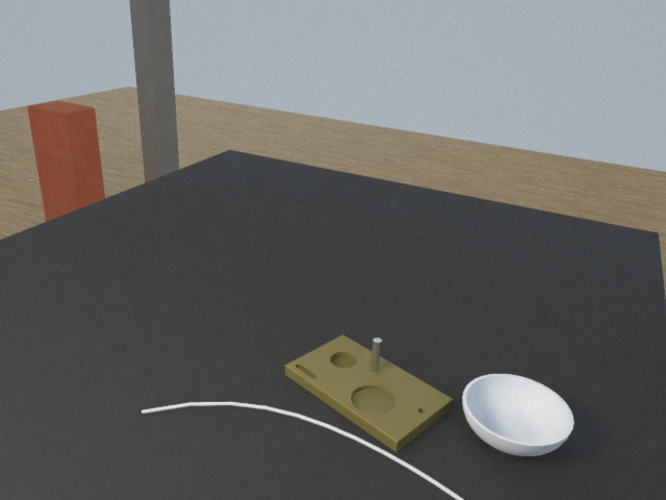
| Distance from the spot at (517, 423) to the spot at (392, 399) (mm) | 114 mm |
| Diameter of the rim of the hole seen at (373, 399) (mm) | 41 mm |
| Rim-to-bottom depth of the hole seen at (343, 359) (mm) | 7 mm |
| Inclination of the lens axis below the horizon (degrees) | 25° |
